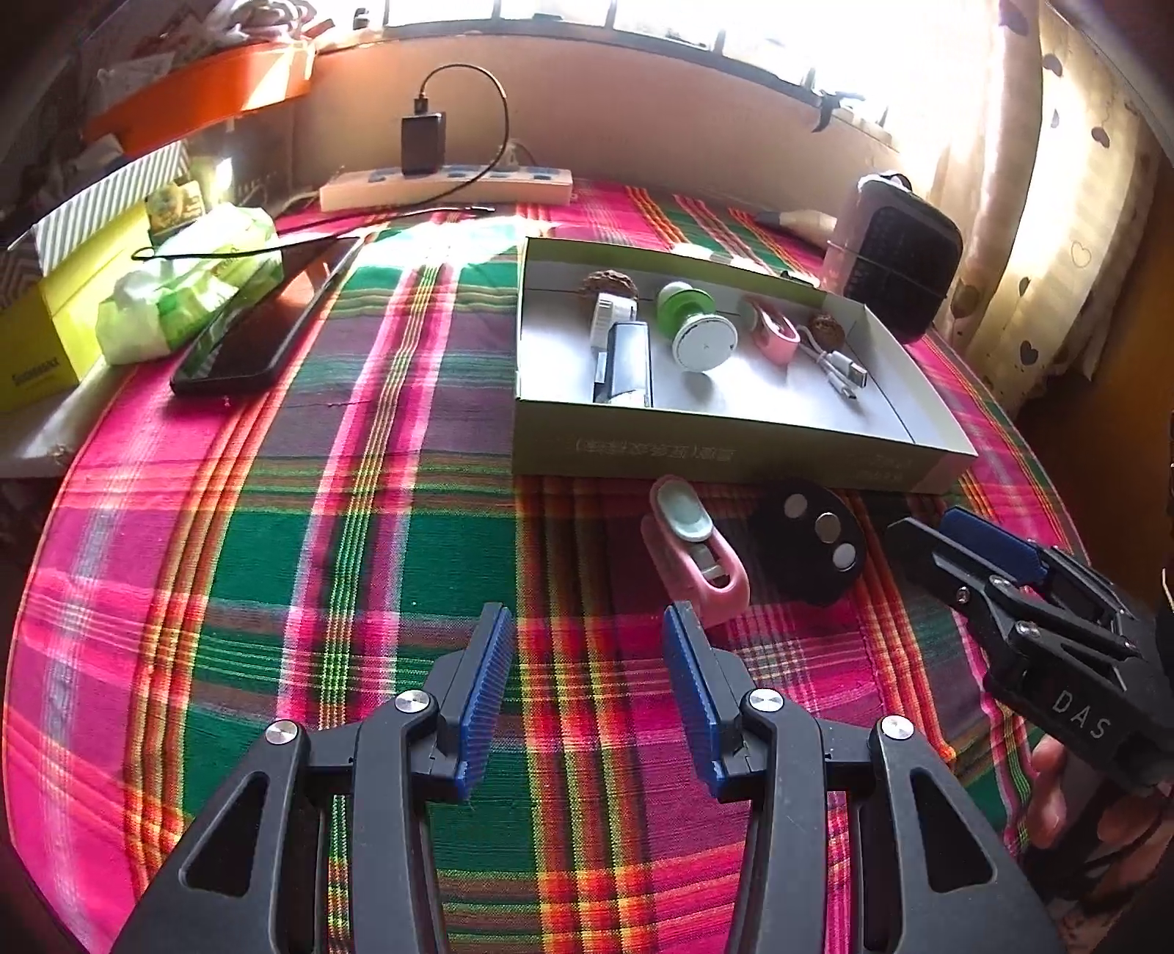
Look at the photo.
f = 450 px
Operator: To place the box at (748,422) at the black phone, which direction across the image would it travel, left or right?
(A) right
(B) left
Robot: (B)
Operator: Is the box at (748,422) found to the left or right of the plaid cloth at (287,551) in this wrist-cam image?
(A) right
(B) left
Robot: (A)
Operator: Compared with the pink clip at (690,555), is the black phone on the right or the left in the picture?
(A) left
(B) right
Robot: (A)
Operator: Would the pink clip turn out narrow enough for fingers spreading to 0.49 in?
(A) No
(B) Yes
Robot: (A)
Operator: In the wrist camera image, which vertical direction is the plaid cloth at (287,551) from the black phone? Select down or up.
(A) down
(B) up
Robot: (A)
